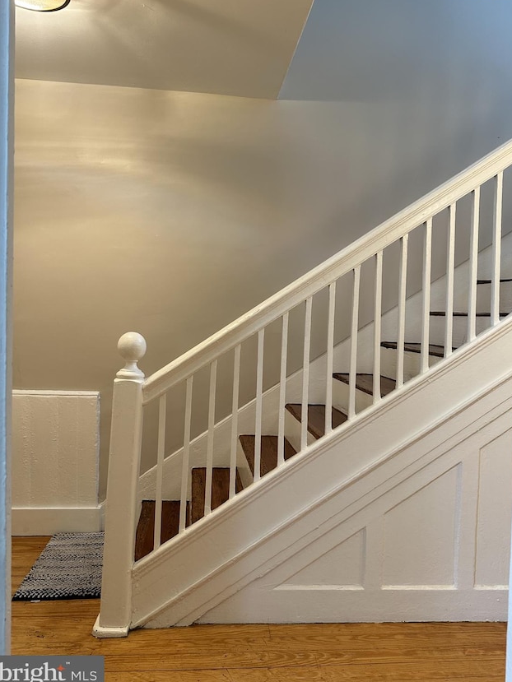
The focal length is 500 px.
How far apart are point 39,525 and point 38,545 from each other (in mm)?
155

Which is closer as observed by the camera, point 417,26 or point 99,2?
point 99,2

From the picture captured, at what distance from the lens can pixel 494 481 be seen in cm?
199

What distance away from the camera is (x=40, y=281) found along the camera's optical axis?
2.78 m

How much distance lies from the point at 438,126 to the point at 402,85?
1.05ft

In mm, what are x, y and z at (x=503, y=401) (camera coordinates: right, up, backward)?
(979, -241, -1980)

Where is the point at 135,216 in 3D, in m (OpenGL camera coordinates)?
(-0.68, 0.70, -2.82)

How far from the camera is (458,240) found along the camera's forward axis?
3.01 meters

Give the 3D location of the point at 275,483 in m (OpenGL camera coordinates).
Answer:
(0.07, -0.55, -1.93)

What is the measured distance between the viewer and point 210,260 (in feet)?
9.40

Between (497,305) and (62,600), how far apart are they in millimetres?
2168

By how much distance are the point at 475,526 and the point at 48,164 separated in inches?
109

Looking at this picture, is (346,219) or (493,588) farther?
(346,219)

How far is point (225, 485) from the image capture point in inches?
93.0

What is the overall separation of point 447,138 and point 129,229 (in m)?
1.96

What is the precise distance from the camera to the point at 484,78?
301 centimetres

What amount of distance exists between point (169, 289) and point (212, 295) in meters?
0.25

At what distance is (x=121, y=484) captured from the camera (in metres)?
1.82

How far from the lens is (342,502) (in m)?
1.94

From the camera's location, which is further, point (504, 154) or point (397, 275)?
point (397, 275)

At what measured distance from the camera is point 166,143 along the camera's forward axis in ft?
9.26
